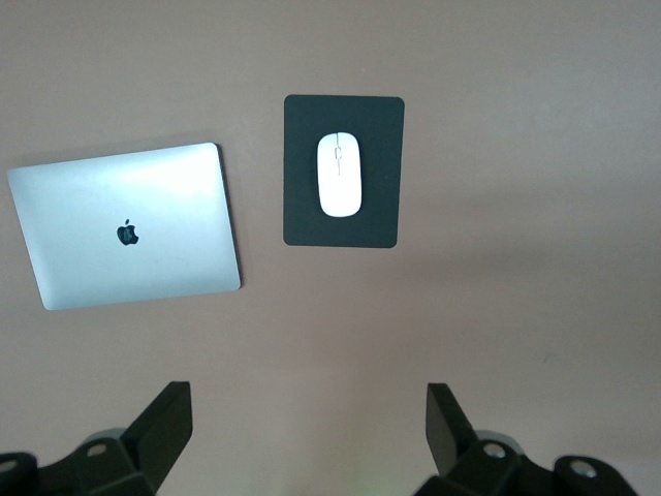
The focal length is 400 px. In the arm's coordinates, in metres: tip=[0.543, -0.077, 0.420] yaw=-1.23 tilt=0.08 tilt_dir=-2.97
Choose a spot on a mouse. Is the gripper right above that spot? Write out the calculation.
Mouse: pixel (339, 174)
Spot straight below the gripper: (330, 246)
Gap right in the image ≈ 0.014 m
Gap up in the image ≈ 0.103 m
Image right, in the arm's axes = (cos(yaw), sin(yaw)) = (cos(-1.23), sin(-1.23)) = (0.334, -0.942)
Image up, in the arm's axes = (-sin(yaw), cos(yaw)) = (0.942, 0.334)
Move = gap right · image right + gap up · image up = 0.014 · (0.334, -0.942) + 0.103 · (0.942, 0.334) = (0.102, 0.021) m
New position = tip + move = (0.543, -0.077) + (0.102, 0.021) = (0.645, -0.056) m
Distance to move = √(0.102² + 0.021²) = 0.104 m
Lined up (within 0.02 m)? 0.104 ≥ 0.02, so no
